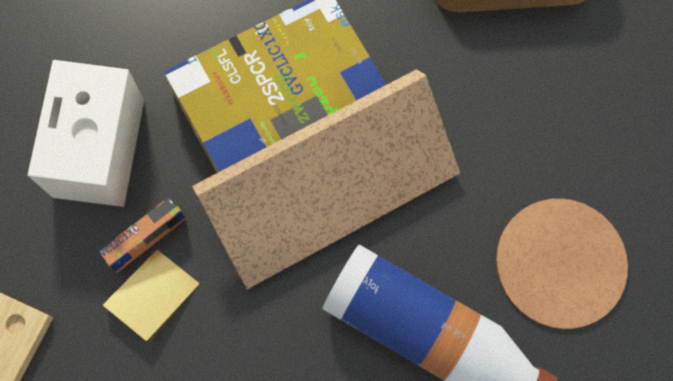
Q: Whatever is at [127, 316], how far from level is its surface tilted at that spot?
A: 16°
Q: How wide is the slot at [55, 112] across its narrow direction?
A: 0.6 centimeters
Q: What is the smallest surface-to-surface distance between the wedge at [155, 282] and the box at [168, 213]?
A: 0.5 centimeters
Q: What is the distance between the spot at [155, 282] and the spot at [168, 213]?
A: 5.3 centimeters
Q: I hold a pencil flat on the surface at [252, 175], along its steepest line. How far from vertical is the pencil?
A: 49°
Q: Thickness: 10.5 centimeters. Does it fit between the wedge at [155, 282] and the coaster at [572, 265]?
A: Yes
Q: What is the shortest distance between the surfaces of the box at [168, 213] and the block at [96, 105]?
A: 2.3 centimeters
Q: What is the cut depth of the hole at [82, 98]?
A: 1.5 centimeters
